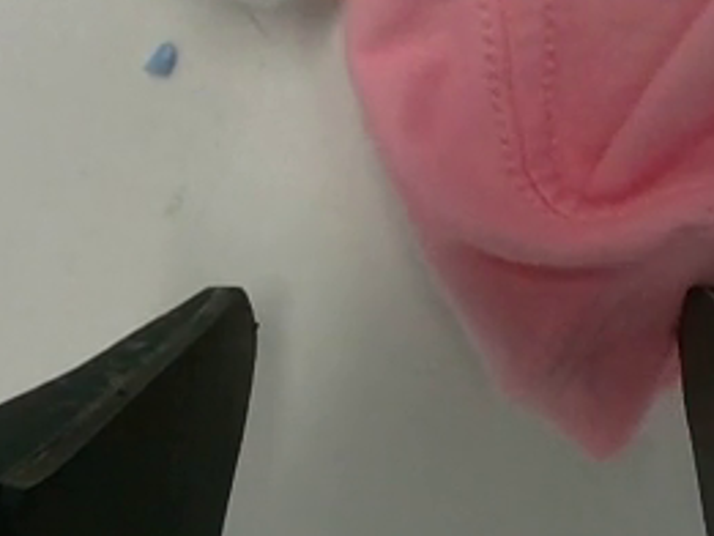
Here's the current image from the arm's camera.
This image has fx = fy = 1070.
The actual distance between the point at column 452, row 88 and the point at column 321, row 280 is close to 51 mm.
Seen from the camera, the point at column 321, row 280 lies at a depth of 172 mm.
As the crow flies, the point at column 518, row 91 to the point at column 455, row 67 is 8 mm.
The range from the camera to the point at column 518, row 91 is 128 mm.
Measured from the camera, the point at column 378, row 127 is 135 mm away.
